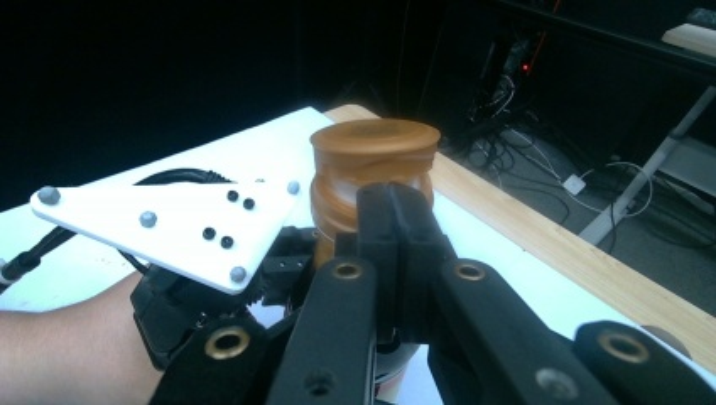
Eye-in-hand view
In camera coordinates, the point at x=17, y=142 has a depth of 72.1 cm.
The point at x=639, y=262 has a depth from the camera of 130.7 cm.
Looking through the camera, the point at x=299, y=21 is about 110.1 cm away.
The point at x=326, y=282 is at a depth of 6.8 cm.
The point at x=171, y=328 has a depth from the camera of 14.0 cm.
